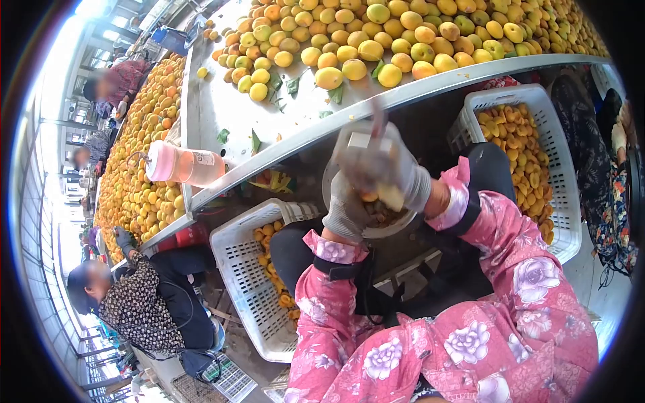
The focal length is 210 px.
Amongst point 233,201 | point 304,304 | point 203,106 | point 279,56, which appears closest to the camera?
point 304,304

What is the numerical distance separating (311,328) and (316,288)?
0.221 feet

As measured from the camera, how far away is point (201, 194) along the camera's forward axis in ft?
1.233

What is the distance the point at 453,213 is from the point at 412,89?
0.179 metres

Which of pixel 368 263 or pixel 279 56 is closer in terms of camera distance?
pixel 368 263

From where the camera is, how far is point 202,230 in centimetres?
95.4

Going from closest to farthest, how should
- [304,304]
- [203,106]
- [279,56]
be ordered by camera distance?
[304,304] → [279,56] → [203,106]

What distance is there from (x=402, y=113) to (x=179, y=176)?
786 mm

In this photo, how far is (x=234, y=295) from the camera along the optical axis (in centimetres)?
62.2

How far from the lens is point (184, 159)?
0.366 meters

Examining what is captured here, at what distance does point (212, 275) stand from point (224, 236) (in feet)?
1.799

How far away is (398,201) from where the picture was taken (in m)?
0.199

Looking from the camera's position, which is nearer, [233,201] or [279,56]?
[279,56]

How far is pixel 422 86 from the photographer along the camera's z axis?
241mm

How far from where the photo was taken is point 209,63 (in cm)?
50.3

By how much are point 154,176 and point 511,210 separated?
1.800 feet

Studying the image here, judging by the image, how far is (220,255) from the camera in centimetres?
64.6

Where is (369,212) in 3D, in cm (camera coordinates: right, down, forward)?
(5.5, 2.0, 28.3)

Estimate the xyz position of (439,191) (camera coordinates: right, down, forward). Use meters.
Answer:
(0.122, -0.007, 0.206)

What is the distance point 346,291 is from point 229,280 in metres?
0.532

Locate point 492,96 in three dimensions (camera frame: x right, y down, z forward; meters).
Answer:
(0.428, -0.268, 0.361)

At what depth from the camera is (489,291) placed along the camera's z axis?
24.5cm
